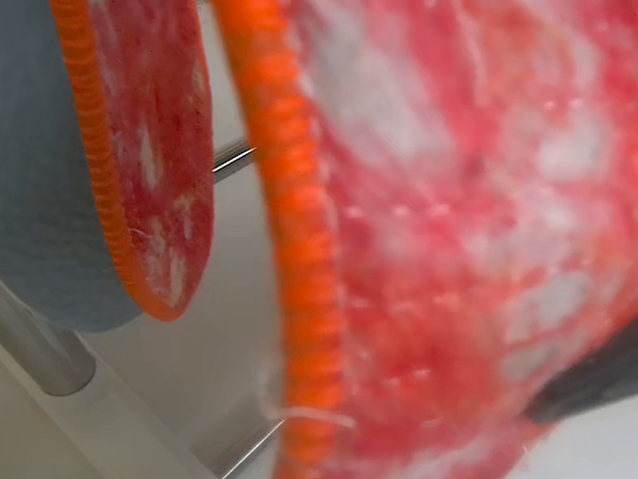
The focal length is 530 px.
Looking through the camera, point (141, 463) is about 32.0 cm away.
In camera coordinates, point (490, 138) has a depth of 5.7 cm.
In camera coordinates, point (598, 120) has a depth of 6.1 cm.
